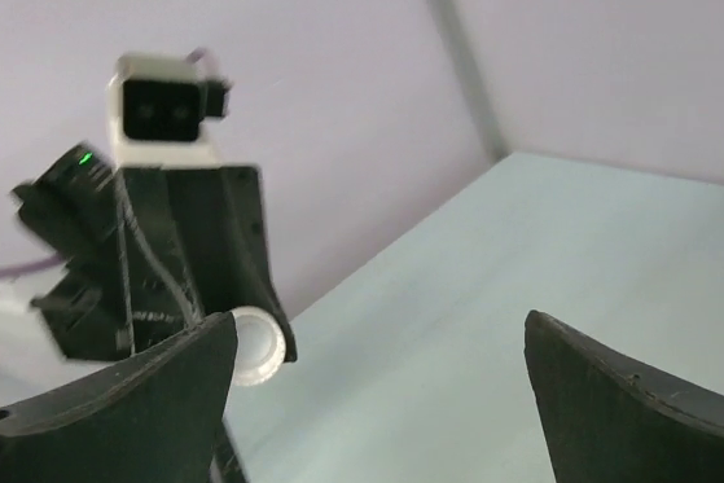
Depth of the white cap seen at <260, 352> from the viewer (centimetres)? roughly 21.4cm
What's the left-right separation from the fingertips to the white cap seen at <260, 352> (centimetres)? 5.0cm to the left
